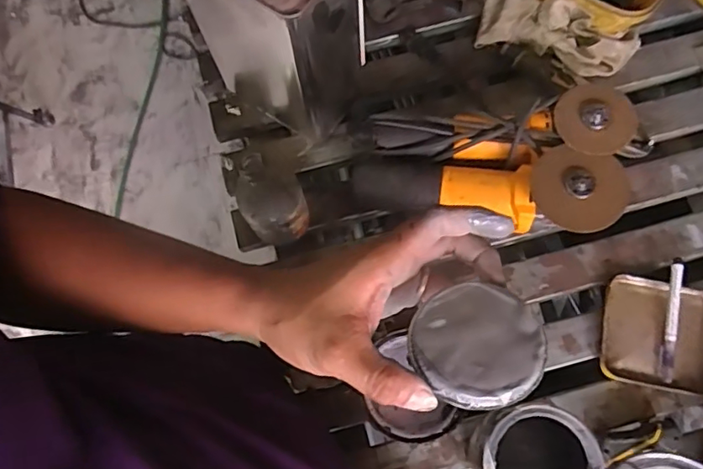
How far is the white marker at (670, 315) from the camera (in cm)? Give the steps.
Edges: (678, 261), (664, 381)
Physical size across the view ≈ 13.1 cm
Size in pixels = √((678 - 664)² + (381 - 261)²) = 121 px
Focal length ≈ 560 px
Distance from the camera = focal length × physical size / size in pixels = 560 × 13.1 / 121 = 60.6 cm
